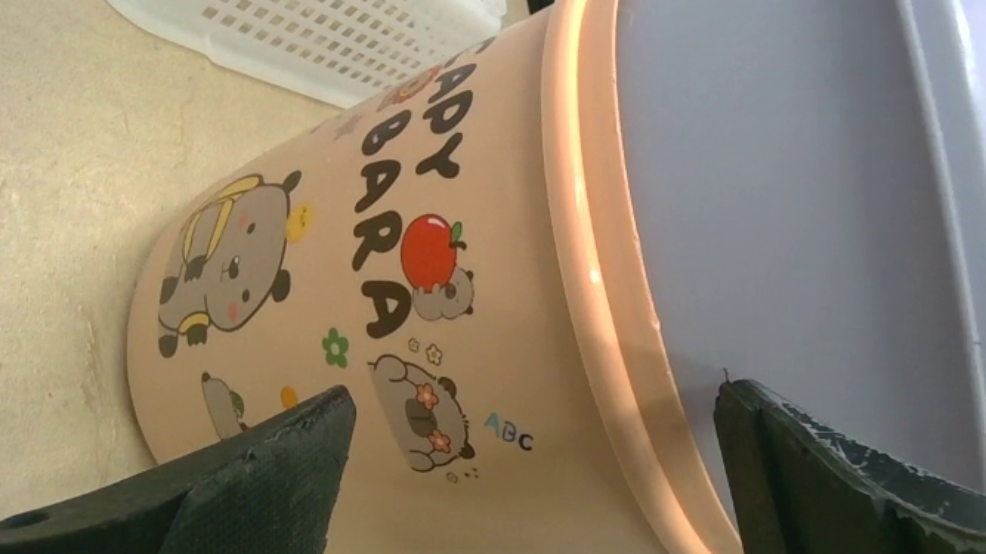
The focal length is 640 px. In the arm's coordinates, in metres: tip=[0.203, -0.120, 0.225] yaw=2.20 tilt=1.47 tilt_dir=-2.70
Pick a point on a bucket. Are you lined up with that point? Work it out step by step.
Bucket: pixel (488, 375)
Going straight down, the gripper lands at: (545, 392)
Offset right in the image ≈ -0.003 m
Offset up in the image ≈ 0.006 m
Image right, in the arm's axes = (cos(yaw), sin(yaw)) = (cos(2.20), sin(2.20)) = (-0.589, 0.808)
Image up, in the arm's axes = (-sin(yaw), cos(yaw)) = (-0.808, -0.589)
Move = offset right * image right + offset up * image up = -0.003 * (-0.589, 0.808) + 0.006 * (-0.808, -0.589) = (-0.003, -0.006) m
Target = tip + move = (0.203, -0.120) + (-0.003, -0.006) = (0.200, -0.126) m
Distance to move = sqrt((-0.003)^2 + (-0.006)^2) = 0.007 m
Lined up (within 0.02 m)? 0.007 < 0.02, so yes
